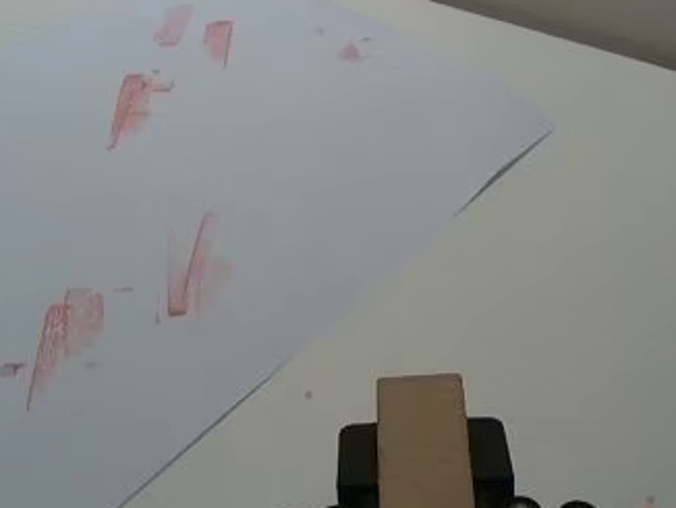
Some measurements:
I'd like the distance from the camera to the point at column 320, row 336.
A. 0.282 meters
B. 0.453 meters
A
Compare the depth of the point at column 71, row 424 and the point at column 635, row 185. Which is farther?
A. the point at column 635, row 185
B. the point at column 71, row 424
A
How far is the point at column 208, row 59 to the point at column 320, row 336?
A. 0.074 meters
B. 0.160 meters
B
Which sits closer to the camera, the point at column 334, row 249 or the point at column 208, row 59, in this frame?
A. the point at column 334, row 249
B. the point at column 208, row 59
A
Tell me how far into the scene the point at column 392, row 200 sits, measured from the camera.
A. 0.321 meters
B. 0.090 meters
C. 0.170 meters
A
